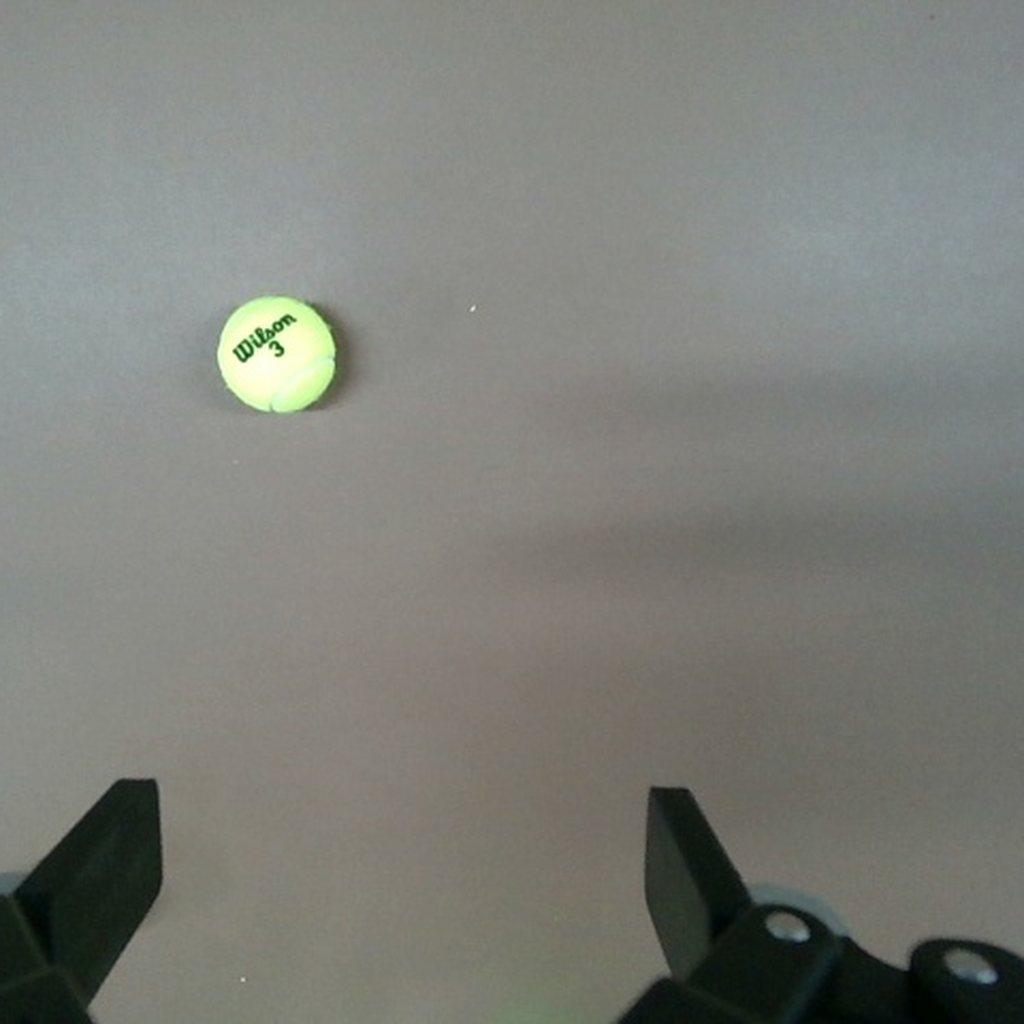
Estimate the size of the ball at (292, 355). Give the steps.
True size ≈ 6.6 cm
Endpoints: (218, 355), (333, 355)
Size in the image = 333 - 218 = 115 px
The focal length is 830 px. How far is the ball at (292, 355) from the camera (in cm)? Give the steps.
Distance from the camera = focal length × true size / size in the image = 830 × 6.6 / 115 = 47.6 cm
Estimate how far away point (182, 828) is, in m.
0.60
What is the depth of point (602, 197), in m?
0.51
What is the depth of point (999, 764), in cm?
60.5
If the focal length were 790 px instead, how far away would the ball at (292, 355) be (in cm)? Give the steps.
Distance from the camera = focal length × true size / size in the image = 790 × 6.6 / 115 = 45.3 cm
